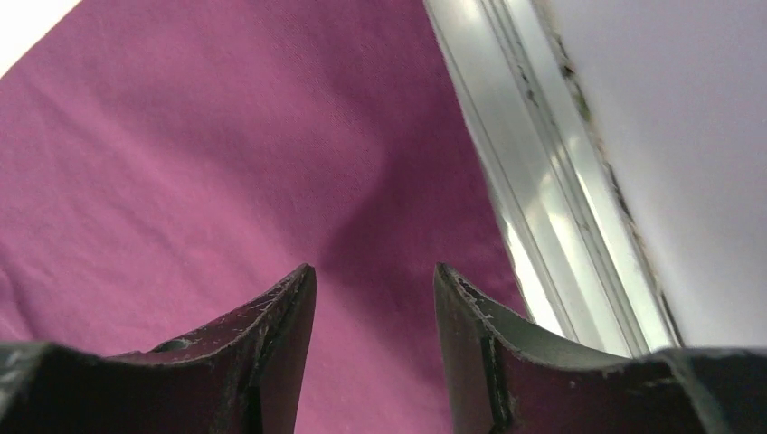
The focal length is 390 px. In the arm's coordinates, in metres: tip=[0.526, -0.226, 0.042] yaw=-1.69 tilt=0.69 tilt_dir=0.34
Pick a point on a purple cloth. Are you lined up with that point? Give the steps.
Purple cloth: pixel (235, 144)
Going straight down, the gripper lands at: (394, 252)
Error right in the picture: about -0.071 m
Error up in the picture: about 0.045 m
Picture right, in the arm's axes = (cos(yaw), sin(yaw)) = (cos(-1.69), sin(-1.69)) = (-0.119, -0.993)
Picture up, in the arm's axes = (-sin(yaw), cos(yaw)) = (0.993, -0.119)
Move = error right * picture right + error up * picture up = -0.071 * (-0.119, -0.993) + 0.045 * (0.993, -0.119) = (0.053, 0.065) m
Goal = tip + move = (0.526, -0.226) + (0.053, 0.065) = (0.579, -0.161) m
Length of the move = sqrt(0.053^2 + 0.065^2) = 0.084 m
Lined up (within 0.02 m)? 0.084 >= 0.02, so no
